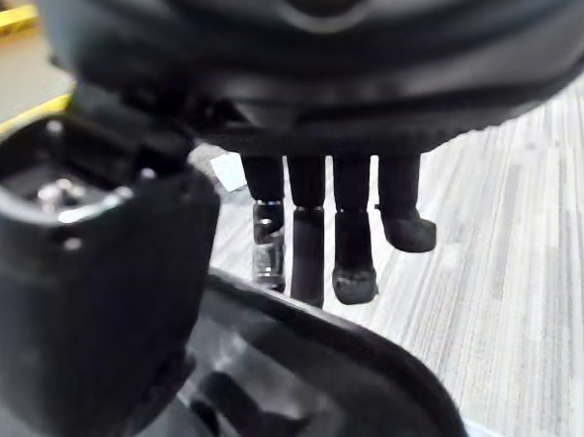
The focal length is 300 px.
Q: am i right that the spot at pixel [448, 230] is further from camera than the spot at pixel [117, 426]
(yes/no)
A: Yes.
Q: Give me the range from the camera to the spot at pixel [315, 280].
A: Approximately 5.4 inches.
Q: Quick one: depth of the spot at pixel [464, 393]?
A: Approximately 22.1 inches.
Q: what depth is the spot at pixel [327, 371] at
A: Approximately 3.9 inches.
Q: am i right that the spot at pixel [330, 431] is further from camera than the spot at pixel [99, 334]
(yes/no)
A: Yes.
